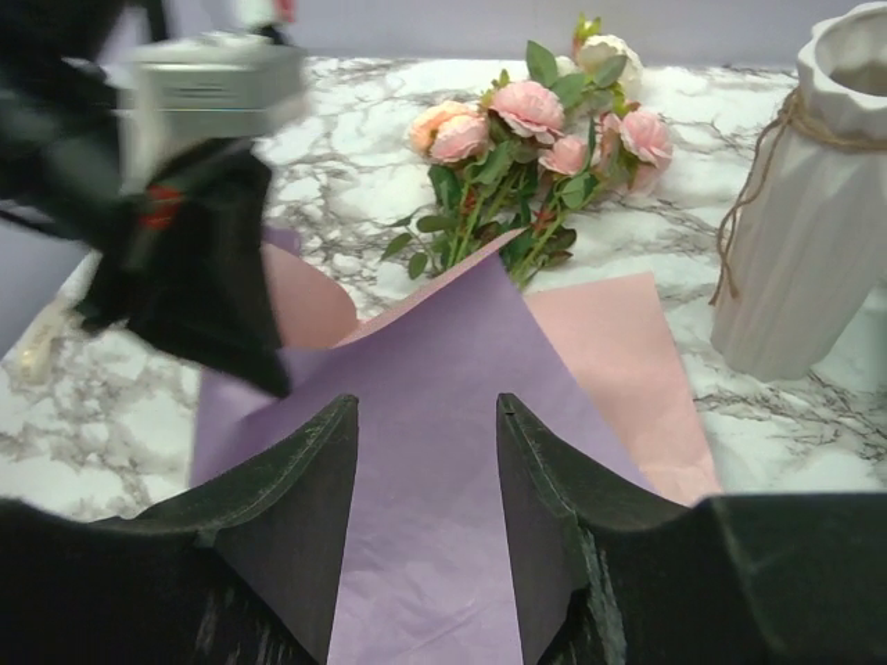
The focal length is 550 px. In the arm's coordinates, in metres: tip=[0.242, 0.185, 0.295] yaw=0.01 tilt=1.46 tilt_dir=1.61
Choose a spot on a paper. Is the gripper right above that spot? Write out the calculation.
Paper: pixel (426, 596)
Spot straight below the gripper: (544, 580)
Gap right in the picture ≈ -0.086 m
Gap up in the picture ≈ -0.006 m
Picture right, in the arm's axes = (cos(yaw), sin(yaw)) = (cos(0.01), sin(0.01)) = (1.000, 0.010)
Picture up, in the arm's axes = (-sin(yaw), cos(yaw)) = (-0.010, 1.000)
Move = gap right × picture right + gap up × picture up = -0.086 × (1.000, 0.010) + (-0.006) × (-0.010, 1.000) = (-0.086, -0.007) m
Goal = tip + move = (0.242, 0.185) + (-0.086, -0.007) = (0.156, 0.178) m
Distance to move = √((-0.086)² + (-0.007)²) = 0.086 m
Lined up (within 0.02 m)? 0.086 ≥ 0.02, so no
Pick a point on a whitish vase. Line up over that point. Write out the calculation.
Whitish vase: pixel (808, 255)
Spot straight below the gripper: (544, 580)
Gap right in the picture ≈ 0.171 m
Gap up in the picture ≈ 0.124 m
Picture right, in the arm's axes = (cos(yaw), sin(yaw)) = (cos(0.01), sin(0.01)) = (1.000, 0.010)
Picture up, in the arm's axes = (-sin(yaw), cos(yaw)) = (-0.010, 1.000)
Move = gap right × picture right + gap up × picture up = 0.171 × (1.000, 0.010) + 0.124 × (-0.010, 1.000) = (0.170, 0.126) m
Goal = tip + move = (0.242, 0.185) + (0.170, 0.126) = (0.412, 0.311) m
Distance to move = √(0.170² + 0.126²) = 0.212 m
Already lined up (within 0.02 m)? 0.212 ≥ 0.02, so no
